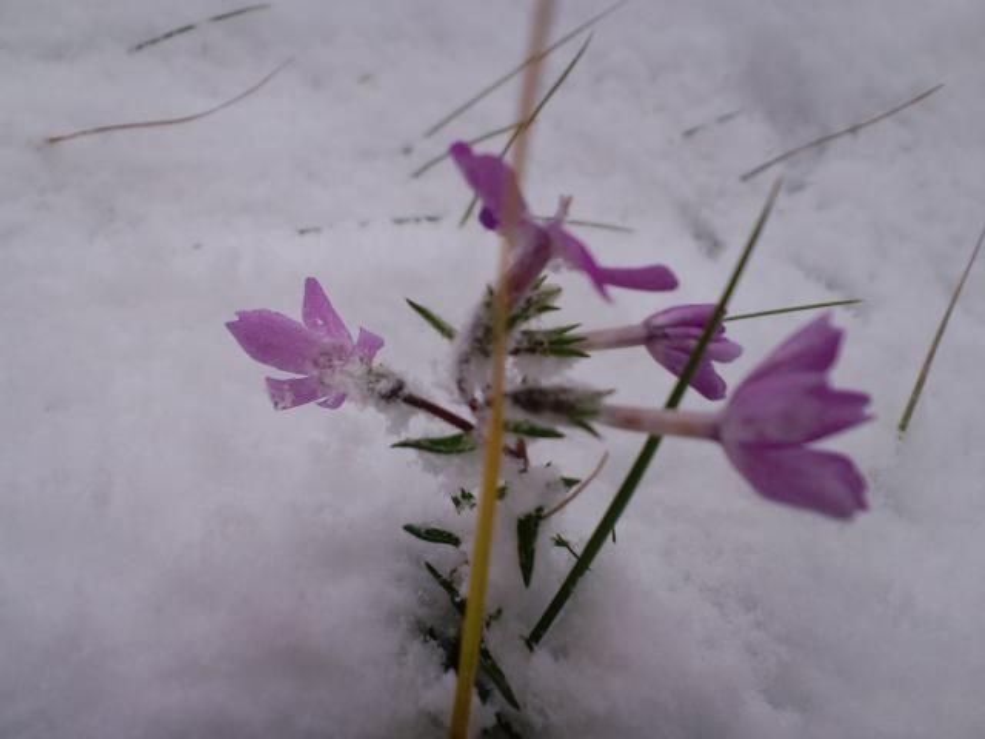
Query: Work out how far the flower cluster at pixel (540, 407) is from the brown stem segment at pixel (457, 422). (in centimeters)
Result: My estimate is 1.1 cm.
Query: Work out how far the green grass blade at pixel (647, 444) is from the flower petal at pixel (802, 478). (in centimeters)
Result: My estimate is 1.5 cm.
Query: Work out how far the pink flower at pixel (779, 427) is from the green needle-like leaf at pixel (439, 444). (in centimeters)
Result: My estimate is 2.7 cm.
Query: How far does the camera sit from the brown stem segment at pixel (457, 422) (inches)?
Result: About 3.3 in.
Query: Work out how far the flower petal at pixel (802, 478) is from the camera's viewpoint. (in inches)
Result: I'd say 2.6 in.
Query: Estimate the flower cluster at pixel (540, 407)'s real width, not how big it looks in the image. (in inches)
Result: 1.9 in
